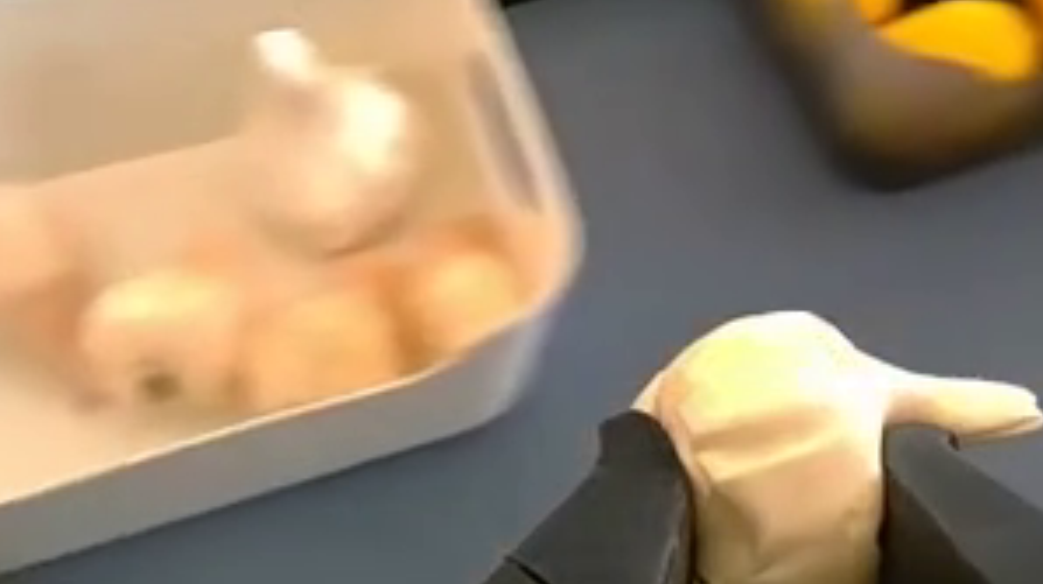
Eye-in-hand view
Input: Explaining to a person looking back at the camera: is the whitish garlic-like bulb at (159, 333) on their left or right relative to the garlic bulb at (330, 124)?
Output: right
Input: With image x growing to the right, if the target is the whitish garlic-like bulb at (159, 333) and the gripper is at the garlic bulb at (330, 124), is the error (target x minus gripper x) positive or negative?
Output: negative
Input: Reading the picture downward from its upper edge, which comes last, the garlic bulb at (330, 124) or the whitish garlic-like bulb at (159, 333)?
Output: the whitish garlic-like bulb
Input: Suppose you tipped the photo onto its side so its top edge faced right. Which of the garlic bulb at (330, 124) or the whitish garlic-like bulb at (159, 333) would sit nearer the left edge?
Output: the whitish garlic-like bulb
